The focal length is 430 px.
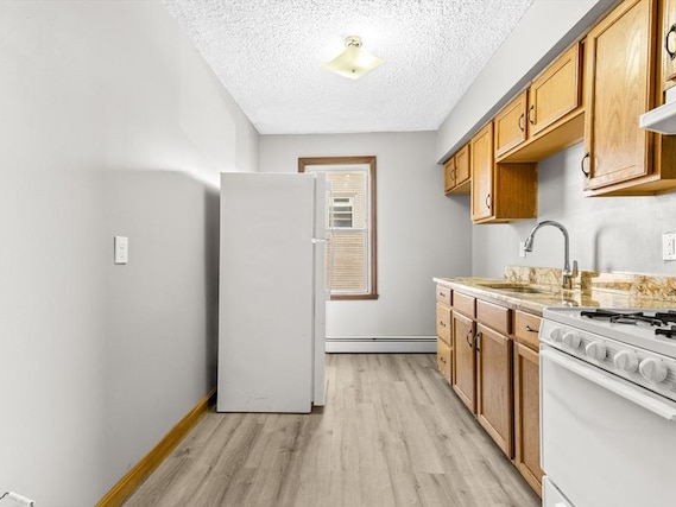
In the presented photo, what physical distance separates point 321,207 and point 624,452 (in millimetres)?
2362

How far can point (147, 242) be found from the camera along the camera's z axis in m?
2.16

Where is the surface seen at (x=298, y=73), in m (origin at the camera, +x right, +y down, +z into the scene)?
(-0.30, -1.39, 3.29)

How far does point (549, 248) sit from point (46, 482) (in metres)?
2.97

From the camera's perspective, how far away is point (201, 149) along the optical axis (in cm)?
300

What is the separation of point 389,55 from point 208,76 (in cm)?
132

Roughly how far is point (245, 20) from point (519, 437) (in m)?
2.71

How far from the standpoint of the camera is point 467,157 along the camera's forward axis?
155 inches

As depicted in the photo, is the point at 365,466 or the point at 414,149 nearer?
the point at 365,466

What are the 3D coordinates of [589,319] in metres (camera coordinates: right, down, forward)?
(0.79, 0.21, 1.34)

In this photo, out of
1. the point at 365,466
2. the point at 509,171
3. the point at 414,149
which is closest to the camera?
the point at 365,466

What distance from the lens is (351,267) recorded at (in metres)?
4.89

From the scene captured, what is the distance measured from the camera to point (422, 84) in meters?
3.53

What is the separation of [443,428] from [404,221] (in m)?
2.53

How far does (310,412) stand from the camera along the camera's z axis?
3012 millimetres

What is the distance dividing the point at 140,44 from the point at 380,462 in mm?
2449

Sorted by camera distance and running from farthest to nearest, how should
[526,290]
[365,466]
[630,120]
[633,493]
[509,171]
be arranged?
1. [509,171]
2. [526,290]
3. [365,466]
4. [630,120]
5. [633,493]

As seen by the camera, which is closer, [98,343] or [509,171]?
[98,343]

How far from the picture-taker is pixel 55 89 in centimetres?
146

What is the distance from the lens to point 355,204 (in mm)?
4882

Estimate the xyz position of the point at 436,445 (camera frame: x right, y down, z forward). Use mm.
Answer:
(565, 1104, 2447)

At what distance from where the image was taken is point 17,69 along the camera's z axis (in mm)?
1283

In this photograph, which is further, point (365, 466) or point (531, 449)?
point (365, 466)
